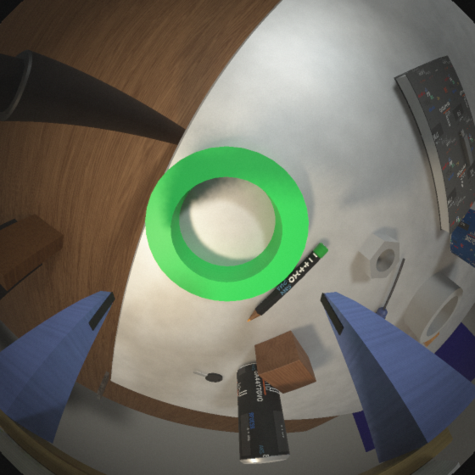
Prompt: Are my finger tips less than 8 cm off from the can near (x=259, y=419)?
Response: No

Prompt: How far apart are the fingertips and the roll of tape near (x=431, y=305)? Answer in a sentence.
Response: The distance separating the roll of tape near (x=431, y=305) from the fingertips is 29.0 cm.

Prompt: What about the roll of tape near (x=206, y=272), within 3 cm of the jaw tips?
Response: No

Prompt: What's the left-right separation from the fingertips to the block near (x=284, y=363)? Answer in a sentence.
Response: Seen from the wrist camera, the block near (x=284, y=363) is offset from the fingertips by 5.9 cm to the right.

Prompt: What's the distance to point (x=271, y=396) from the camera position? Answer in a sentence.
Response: The estimated depth of point (x=271, y=396) from the camera is 17.5 cm.

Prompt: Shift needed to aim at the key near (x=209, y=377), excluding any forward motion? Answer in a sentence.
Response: The lateral and vertical move bringing the gripper in line with the key near (x=209, y=377) is 2.6 cm to the left and 21.2 cm down.

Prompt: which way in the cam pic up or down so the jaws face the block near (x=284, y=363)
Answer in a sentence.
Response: The gripper, to aim squarely at the block near (x=284, y=363), must move in the image down.

